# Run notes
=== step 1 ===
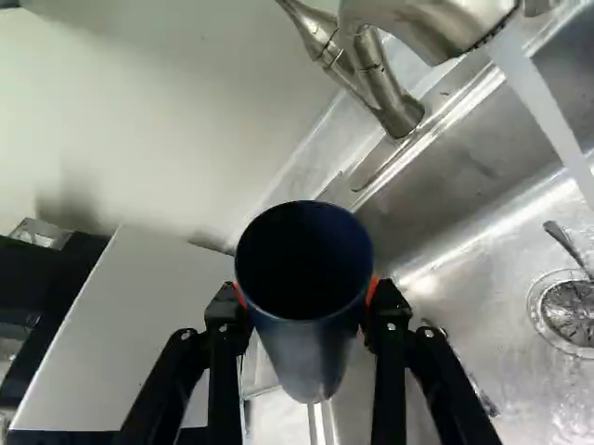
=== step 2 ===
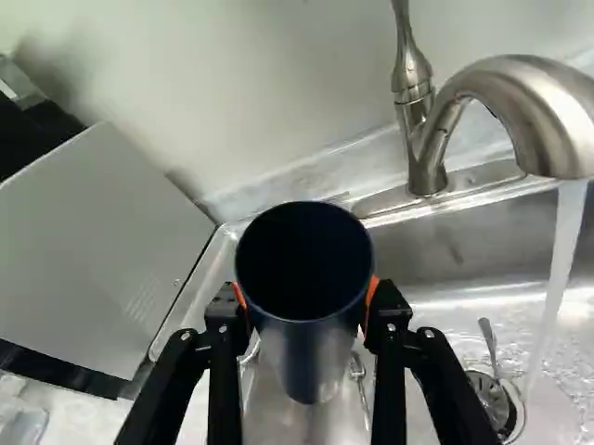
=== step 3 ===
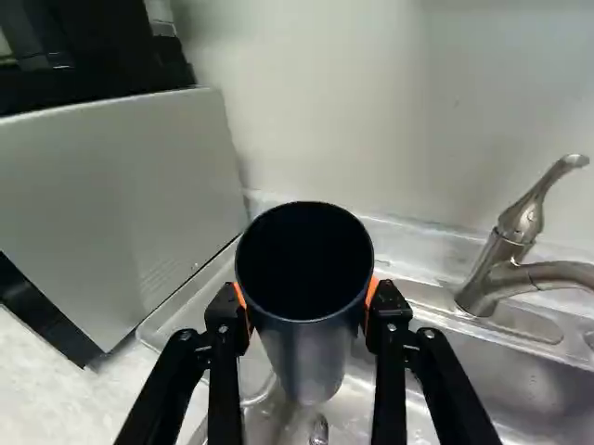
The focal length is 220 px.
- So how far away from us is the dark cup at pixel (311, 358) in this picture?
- 11.7 cm
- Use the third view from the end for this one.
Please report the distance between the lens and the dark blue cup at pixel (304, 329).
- 9.6 cm
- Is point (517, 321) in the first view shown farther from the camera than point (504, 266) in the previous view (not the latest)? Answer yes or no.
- no
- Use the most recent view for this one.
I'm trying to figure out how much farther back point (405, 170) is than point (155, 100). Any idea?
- 11.3 cm
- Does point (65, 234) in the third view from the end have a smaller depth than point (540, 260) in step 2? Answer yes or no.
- no
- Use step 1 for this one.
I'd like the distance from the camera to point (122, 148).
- 41.7 cm
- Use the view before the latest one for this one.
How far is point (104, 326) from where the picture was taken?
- 32.5 cm
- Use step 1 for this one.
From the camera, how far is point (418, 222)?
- 39.5 cm
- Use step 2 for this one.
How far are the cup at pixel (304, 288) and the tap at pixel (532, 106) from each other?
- 17.9 cm
